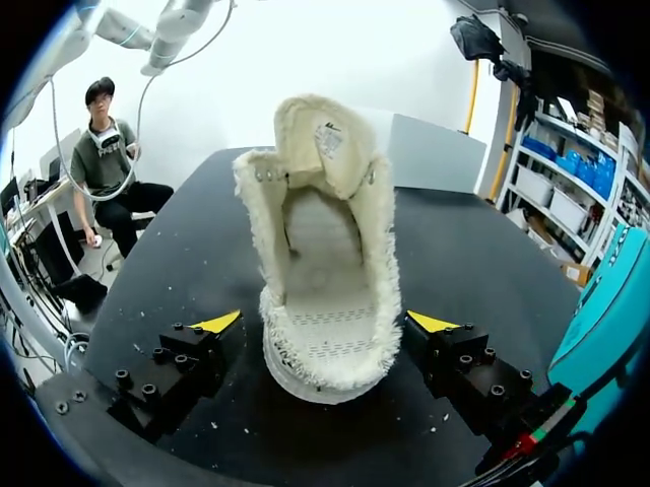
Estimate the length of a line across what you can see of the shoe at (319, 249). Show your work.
Real span ≈ 7.6 cm
Endpoints: (259, 260), (394, 236)
Span in pixels = √((394 - 259)² + (260 - 236)²) = 137 px
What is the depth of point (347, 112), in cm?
13.9
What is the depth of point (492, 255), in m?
0.232
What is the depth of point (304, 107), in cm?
14.4
